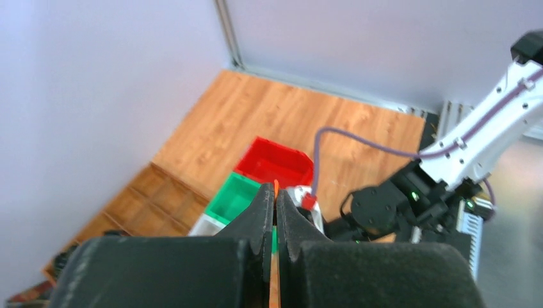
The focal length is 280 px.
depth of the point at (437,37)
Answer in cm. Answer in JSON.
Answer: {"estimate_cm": 69.0}
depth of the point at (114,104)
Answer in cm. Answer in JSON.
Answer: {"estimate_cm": 67.1}
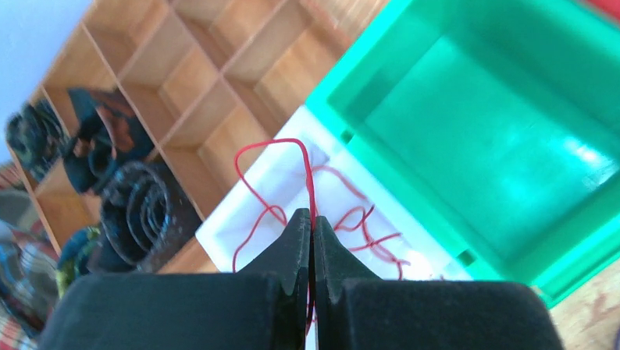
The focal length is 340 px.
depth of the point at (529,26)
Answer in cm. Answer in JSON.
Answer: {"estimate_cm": 18.0}
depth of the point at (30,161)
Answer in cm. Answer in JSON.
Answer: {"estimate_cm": 32.9}
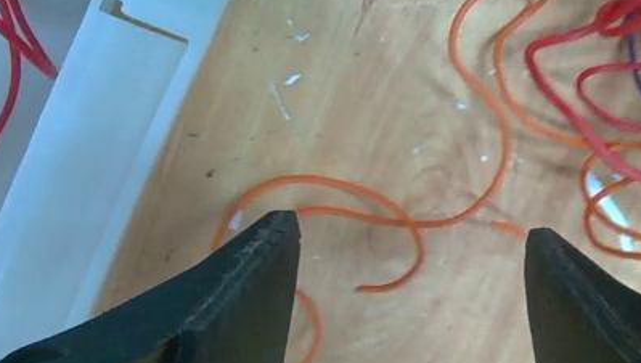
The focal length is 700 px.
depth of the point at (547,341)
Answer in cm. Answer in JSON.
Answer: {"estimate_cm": 11.6}
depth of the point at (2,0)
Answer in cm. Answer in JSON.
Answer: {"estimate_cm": 16.5}
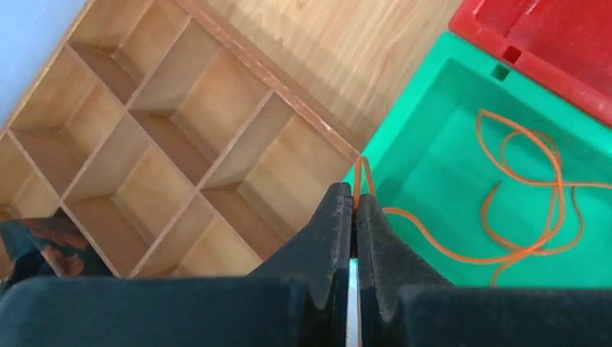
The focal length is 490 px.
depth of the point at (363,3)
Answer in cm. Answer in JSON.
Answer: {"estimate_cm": 33.1}
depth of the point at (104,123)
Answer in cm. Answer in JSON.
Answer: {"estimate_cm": 42.2}
